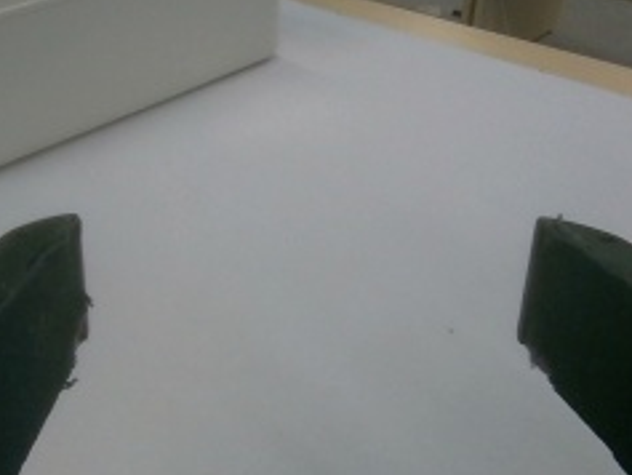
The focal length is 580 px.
> I'd like the distance from the camera to the spot at (505,105). Report lengths in cm.
39.8 centimetres
> I'd like the distance from the camera to the bin at (86,49). Report lengths in cm.
33.4 centimetres
> I'd like the distance from the camera to the spot at (430,132). Report lengths in cm.
37.4 centimetres
> I'd like the distance from the camera to the spot at (465,116). Report lengths in cm.
38.9 centimetres
> I'd like the distance from the camera to the spot at (145,396). Report lengths in cm.
22.3 centimetres
